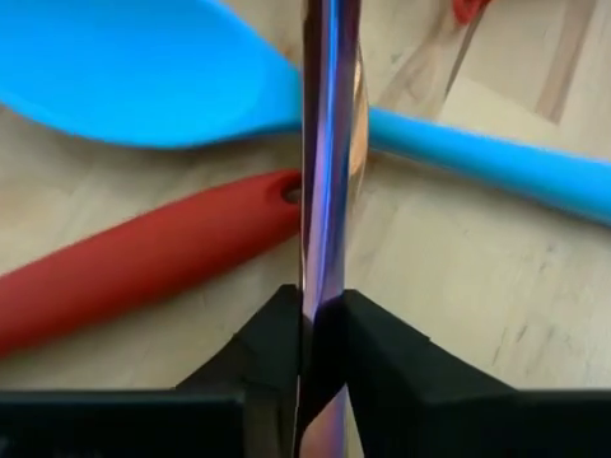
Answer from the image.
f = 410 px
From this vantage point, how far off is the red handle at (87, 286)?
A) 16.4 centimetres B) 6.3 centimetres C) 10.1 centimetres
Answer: C
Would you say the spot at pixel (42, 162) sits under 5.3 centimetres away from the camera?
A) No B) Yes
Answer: A
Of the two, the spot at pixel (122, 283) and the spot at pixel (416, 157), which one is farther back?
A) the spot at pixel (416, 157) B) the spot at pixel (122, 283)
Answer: A
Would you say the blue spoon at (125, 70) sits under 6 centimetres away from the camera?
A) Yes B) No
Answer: B
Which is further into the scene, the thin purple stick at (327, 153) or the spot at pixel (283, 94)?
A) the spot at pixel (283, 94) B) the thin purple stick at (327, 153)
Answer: A
